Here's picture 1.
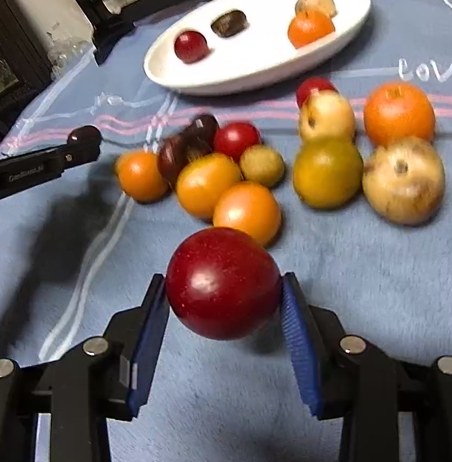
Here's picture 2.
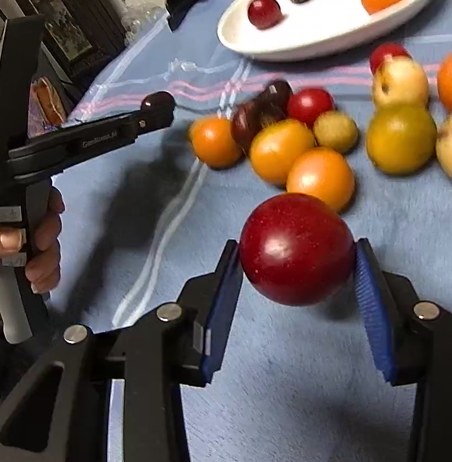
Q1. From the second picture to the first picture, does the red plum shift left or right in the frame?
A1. left

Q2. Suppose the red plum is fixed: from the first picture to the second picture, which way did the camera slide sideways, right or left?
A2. left

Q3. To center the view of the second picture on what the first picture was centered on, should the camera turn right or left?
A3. right

